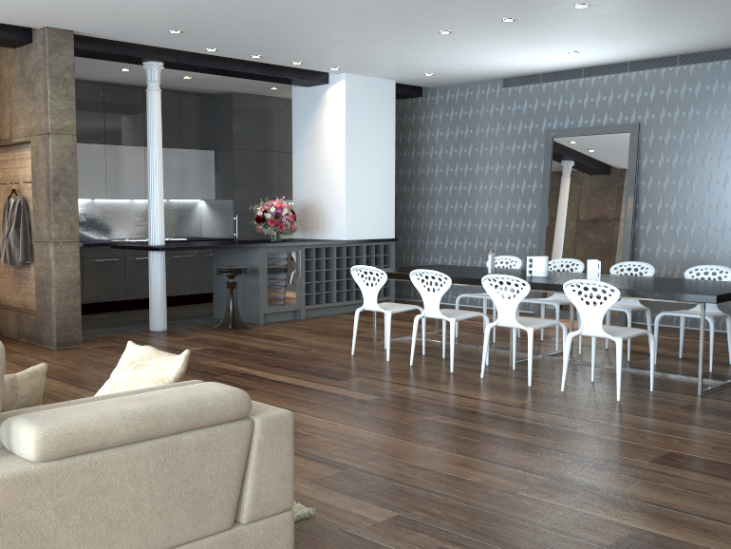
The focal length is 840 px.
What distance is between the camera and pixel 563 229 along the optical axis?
10.3 m

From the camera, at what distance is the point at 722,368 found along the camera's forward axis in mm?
7163

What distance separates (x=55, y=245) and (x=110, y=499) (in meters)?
5.69

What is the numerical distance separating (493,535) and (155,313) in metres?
6.33

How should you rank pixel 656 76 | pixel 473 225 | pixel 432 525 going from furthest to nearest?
pixel 473 225
pixel 656 76
pixel 432 525

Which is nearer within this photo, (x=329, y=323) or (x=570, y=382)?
(x=570, y=382)

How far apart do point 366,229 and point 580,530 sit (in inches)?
296

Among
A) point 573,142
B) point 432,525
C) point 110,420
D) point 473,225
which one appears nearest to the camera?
point 110,420

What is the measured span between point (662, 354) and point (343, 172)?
4486 mm

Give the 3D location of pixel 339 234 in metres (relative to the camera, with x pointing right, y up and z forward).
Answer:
(-0.33, 0.51, 10.60)

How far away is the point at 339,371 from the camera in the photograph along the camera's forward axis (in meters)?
6.88

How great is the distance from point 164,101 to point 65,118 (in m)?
3.97

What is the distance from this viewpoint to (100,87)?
10888 millimetres

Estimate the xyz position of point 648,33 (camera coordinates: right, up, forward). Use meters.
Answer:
(2.72, 2.31, 8.26)

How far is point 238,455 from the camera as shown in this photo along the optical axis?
9.56 feet

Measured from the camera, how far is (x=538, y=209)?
10713mm

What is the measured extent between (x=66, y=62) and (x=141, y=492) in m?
6.13

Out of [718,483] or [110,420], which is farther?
[718,483]

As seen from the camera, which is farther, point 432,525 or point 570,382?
point 570,382

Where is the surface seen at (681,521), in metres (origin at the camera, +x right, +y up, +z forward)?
(1.34, -1.05, 3.64)

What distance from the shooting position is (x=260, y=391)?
240 inches

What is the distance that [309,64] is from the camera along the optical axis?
383 inches

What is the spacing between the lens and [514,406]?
18.8 ft
